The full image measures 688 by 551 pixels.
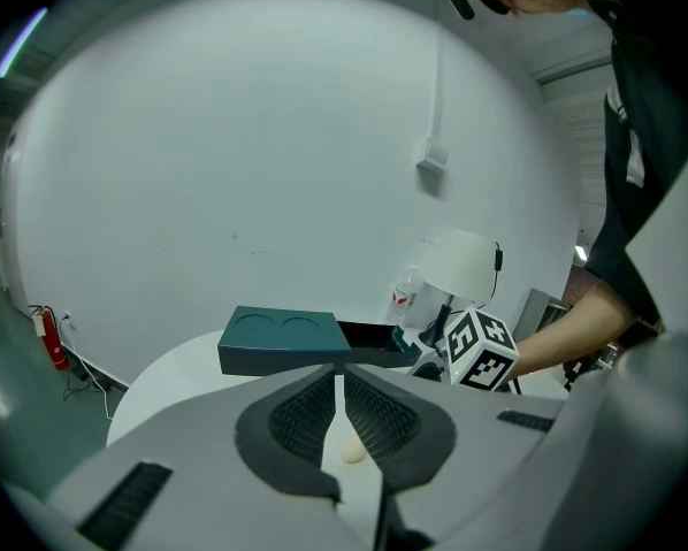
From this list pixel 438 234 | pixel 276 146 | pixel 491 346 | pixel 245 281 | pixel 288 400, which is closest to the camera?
pixel 288 400

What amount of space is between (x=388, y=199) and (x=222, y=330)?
1.890 feet

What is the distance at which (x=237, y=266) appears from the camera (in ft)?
1.493

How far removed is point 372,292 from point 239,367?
0.420 m

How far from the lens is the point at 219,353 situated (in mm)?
244

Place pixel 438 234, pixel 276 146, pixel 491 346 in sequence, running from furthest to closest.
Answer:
1. pixel 438 234
2. pixel 276 146
3. pixel 491 346

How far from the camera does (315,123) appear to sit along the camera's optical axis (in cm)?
38.8

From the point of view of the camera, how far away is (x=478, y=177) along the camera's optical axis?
0.515 metres

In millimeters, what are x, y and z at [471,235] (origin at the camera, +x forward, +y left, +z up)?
(401, -338, 109)

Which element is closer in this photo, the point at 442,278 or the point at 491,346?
the point at 491,346

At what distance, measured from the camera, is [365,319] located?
57.9 cm

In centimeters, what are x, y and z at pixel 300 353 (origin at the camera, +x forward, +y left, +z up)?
(29.2, 7.8, -14.2)

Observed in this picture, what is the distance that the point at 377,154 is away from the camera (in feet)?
1.449

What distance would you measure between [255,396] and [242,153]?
54.9 cm

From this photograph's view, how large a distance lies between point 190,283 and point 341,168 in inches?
22.41

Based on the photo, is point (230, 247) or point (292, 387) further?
point (230, 247)

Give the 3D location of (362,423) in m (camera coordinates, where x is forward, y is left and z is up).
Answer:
(0.081, -0.012, -0.085)

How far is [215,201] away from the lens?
0.396 metres

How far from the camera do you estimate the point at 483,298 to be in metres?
0.401

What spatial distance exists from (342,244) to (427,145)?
0.392 metres

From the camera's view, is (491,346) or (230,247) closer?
(491,346)

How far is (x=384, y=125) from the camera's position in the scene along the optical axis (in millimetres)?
419

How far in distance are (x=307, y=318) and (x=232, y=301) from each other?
0.876ft
